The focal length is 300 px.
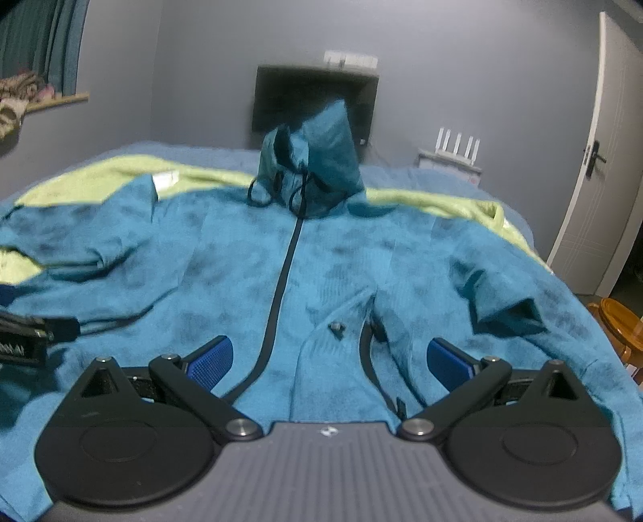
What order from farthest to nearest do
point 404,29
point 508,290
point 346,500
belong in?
1. point 404,29
2. point 508,290
3. point 346,500

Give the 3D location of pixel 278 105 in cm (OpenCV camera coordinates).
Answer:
(-39.0, -129.1, 202.6)

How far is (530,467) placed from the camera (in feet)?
0.121

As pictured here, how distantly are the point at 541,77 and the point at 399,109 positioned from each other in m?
1.316

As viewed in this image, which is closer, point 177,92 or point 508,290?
point 508,290

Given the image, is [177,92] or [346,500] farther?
[177,92]

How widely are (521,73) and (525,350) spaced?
2459 millimetres

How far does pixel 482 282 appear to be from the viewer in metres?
0.406

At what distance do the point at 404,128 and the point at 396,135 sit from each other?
0.085 m

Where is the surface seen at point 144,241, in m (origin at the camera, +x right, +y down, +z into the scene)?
(-0.351, -0.058, 0.486)

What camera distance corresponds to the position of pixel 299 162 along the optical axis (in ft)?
2.416

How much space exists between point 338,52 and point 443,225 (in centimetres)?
207.4

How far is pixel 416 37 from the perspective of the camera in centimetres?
170.9

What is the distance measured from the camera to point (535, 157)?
6.225 ft

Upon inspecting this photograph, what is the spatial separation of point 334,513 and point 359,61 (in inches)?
100.82

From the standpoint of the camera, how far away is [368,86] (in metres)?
1.879

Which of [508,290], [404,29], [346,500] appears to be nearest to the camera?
[346,500]

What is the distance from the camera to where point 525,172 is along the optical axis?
197.5 centimetres

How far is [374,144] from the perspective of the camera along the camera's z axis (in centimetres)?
220.5

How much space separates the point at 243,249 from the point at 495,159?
228.1cm

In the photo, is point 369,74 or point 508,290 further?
point 369,74

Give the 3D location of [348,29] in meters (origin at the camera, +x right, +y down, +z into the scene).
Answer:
(0.153, -1.908, 1.777)

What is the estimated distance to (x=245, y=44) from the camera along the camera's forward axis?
1911 mm
